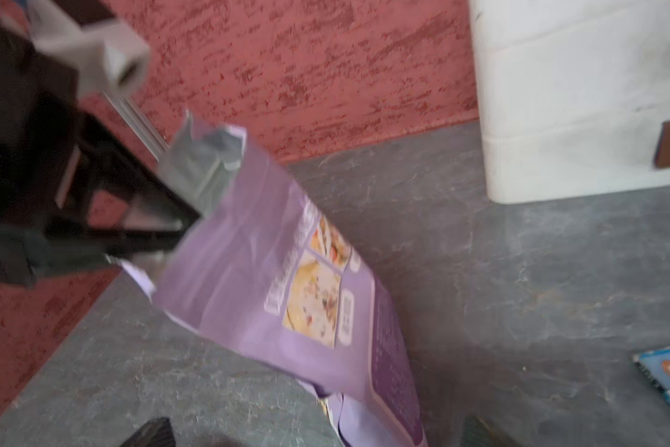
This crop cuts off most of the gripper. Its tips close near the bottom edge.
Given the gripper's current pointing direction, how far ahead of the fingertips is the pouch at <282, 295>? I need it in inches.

2.5 inches

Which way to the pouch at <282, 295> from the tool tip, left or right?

left

